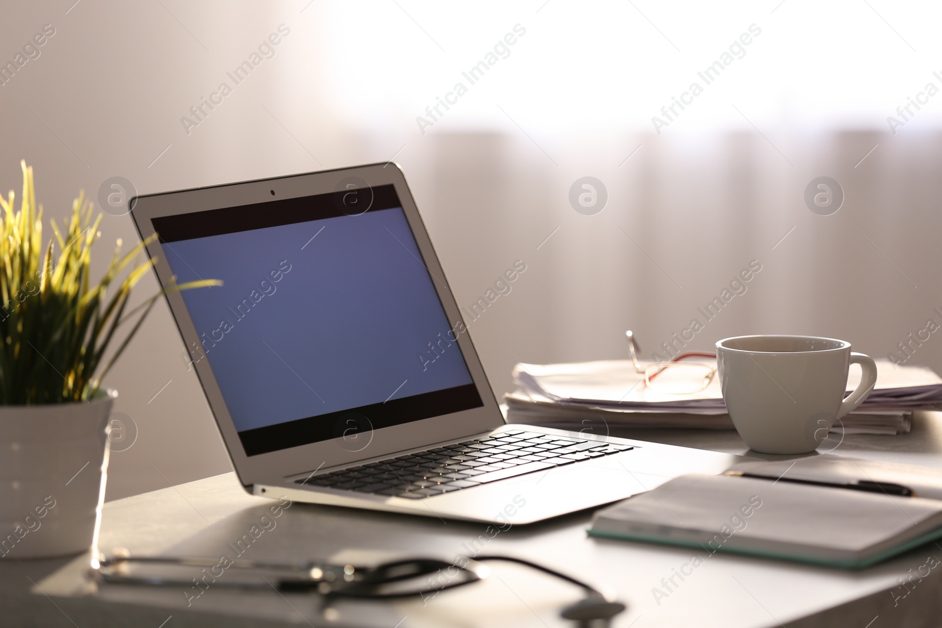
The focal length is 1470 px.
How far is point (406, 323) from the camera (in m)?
1.08
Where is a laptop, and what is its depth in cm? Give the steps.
Pixel: (365, 356)
Endpoints: (135, 201), (587, 507)
Span in pixels = sqrt((587 - 135)^2 + (507 - 201)^2) = 546 px
True span: about 38.0 cm
Depth = focal length * true span / span in pixels = 1470 * 38.0 / 546 = 102.3 cm
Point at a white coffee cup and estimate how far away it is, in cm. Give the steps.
Pixel: (789, 389)
Endpoints: (723, 390), (874, 383)
Span in pixels = sqrt((874 - 723)^2 + (390 - 383)^2) = 151 px
True span: about 10.9 cm
Depth = focal length * true span / span in pixels = 1470 * 10.9 / 151 = 106.1 cm
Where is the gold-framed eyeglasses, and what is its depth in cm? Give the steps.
Pixel: (673, 370)
Endpoints: (631, 359), (711, 381)
Span in pixels = sqrt((711 - 631)^2 + (381 - 359)^2) = 83 px
True span: about 7.2 cm
Depth = focal length * true span / span in pixels = 1470 * 7.2 / 83 = 127.5 cm
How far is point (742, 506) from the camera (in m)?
0.86
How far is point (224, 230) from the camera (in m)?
1.03
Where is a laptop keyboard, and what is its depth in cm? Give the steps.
Pixel: (463, 465)
Endpoints: (296, 482), (632, 448)
Span in pixels = sqrt((632 - 296)^2 + (482 - 448)^2) = 338 px
True span: about 22.7 cm
Depth = focal length * true span / span in pixels = 1470 * 22.7 / 338 = 98.7 cm
